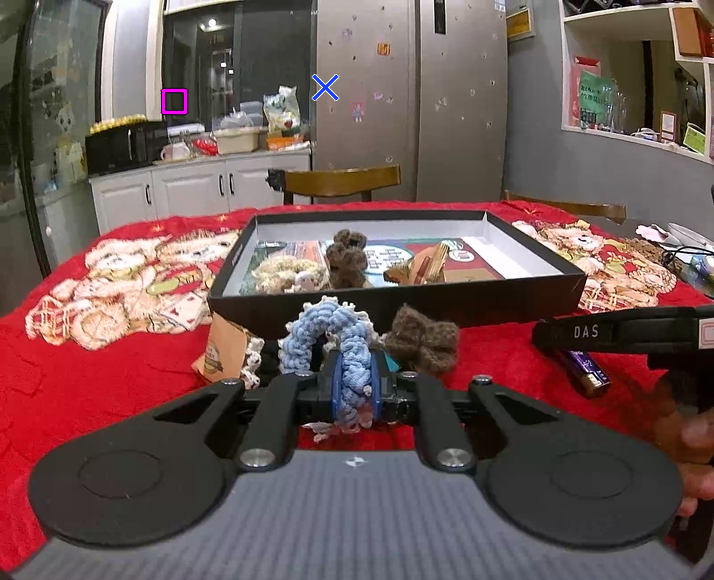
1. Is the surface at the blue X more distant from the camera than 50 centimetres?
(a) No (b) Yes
b
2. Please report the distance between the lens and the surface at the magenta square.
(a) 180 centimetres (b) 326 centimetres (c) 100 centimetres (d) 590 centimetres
a
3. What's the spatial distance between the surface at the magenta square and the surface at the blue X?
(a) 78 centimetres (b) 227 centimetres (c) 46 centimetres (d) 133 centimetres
d
